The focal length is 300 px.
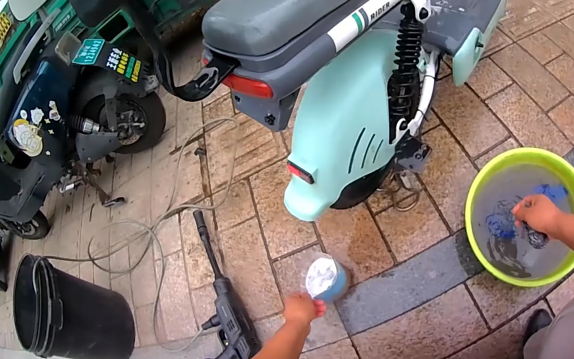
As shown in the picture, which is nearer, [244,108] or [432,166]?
[244,108]

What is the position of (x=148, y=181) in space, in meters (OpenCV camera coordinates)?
(-0.622, 0.027, 1.229)

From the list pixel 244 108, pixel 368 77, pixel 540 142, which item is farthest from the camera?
pixel 540 142

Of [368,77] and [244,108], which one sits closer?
[244,108]

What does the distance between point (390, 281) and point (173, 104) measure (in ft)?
4.284

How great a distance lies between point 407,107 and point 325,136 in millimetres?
162

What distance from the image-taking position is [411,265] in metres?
0.674

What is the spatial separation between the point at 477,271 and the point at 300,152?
0.521 meters

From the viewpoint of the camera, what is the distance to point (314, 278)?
697mm

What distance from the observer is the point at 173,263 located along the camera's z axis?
0.983 m

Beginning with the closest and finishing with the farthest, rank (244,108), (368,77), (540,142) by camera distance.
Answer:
1. (244,108)
2. (368,77)
3. (540,142)

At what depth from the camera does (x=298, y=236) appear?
83.8 cm

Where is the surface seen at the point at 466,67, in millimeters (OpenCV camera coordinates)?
(399, -245, 541)

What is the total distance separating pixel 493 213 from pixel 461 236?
0.108 metres

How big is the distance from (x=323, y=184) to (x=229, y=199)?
1.813ft

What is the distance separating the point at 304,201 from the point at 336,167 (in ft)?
0.296

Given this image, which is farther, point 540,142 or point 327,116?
point 540,142

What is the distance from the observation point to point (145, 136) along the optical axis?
4.120 feet

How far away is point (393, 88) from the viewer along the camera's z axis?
460 mm

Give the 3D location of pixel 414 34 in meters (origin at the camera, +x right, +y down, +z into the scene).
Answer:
(0.192, -0.222, 0.386)

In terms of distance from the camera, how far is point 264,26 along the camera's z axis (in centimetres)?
25.4

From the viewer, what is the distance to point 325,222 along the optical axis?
32.25 inches

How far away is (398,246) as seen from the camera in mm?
703
